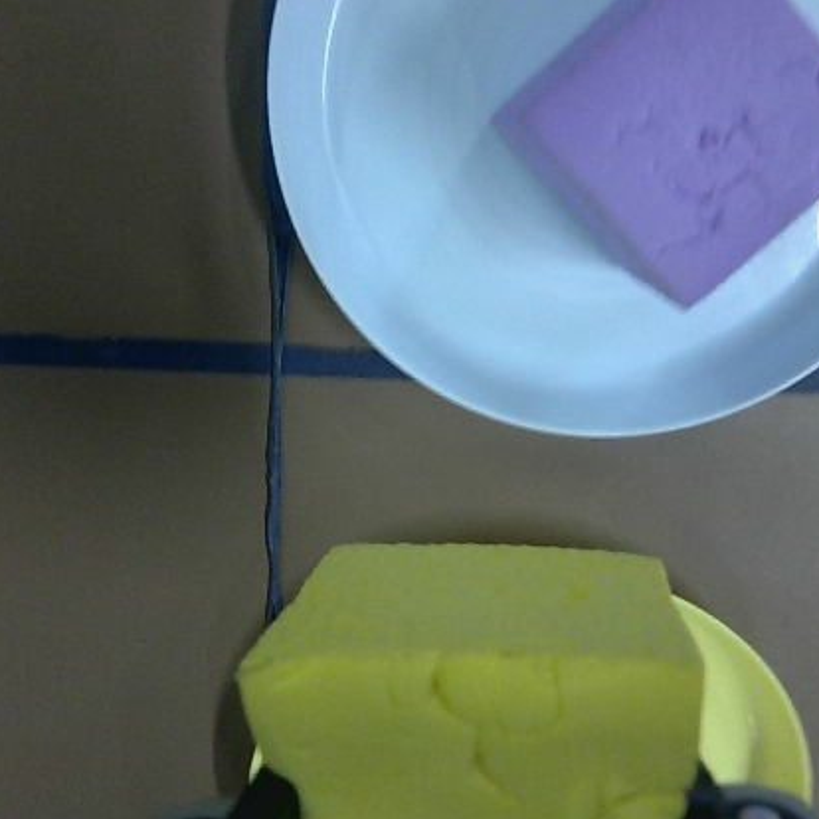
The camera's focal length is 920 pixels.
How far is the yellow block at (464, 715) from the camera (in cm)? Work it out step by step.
Physical span ≈ 5.8 cm
Edge pixels: (248, 715), (697, 715)
Apparent span = 697 - 248 = 449 px
Distance = focal length · physical span / apparent span = 920 · 5.8 / 449 = 11.9 cm
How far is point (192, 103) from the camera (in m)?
0.27
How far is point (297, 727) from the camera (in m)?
0.12
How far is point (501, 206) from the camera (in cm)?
27.3
